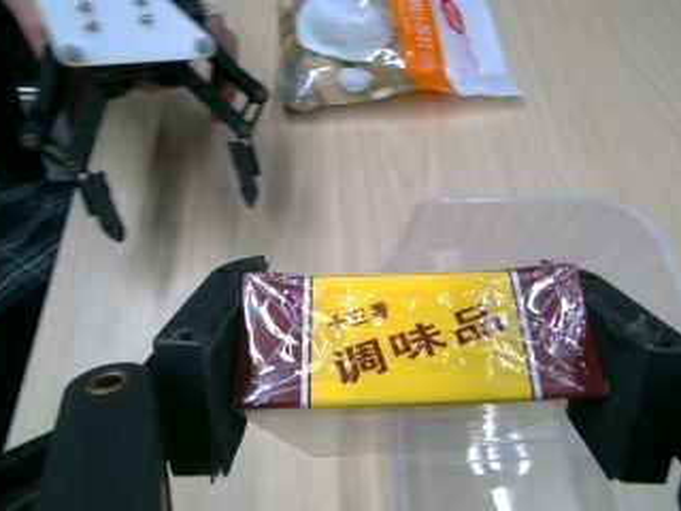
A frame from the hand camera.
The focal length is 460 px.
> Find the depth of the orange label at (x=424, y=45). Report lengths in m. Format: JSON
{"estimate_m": 0.402}
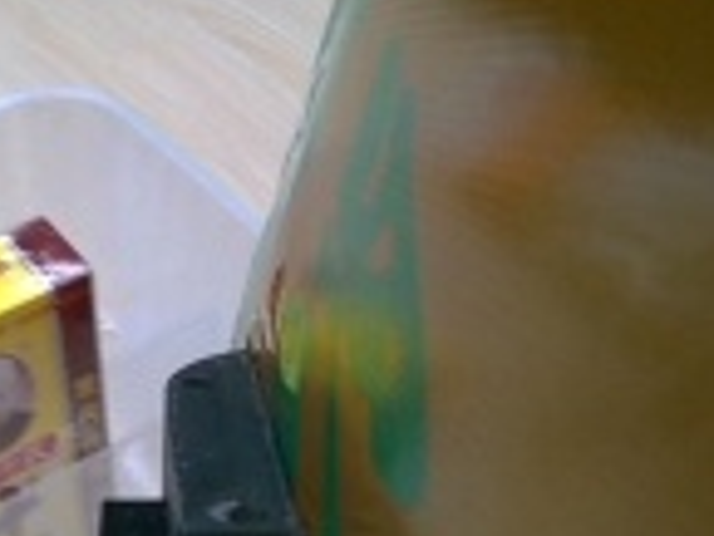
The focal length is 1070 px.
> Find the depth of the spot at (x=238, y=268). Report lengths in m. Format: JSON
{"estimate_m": 0.314}
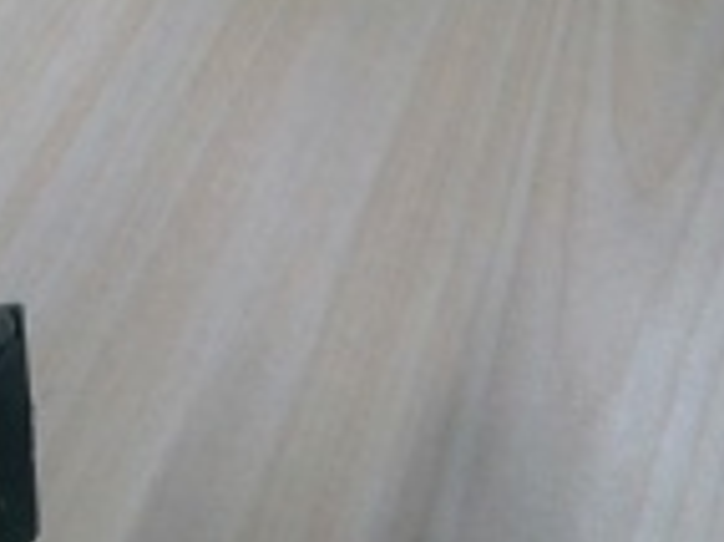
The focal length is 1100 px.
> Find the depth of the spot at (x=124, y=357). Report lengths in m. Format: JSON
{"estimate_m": 0.141}
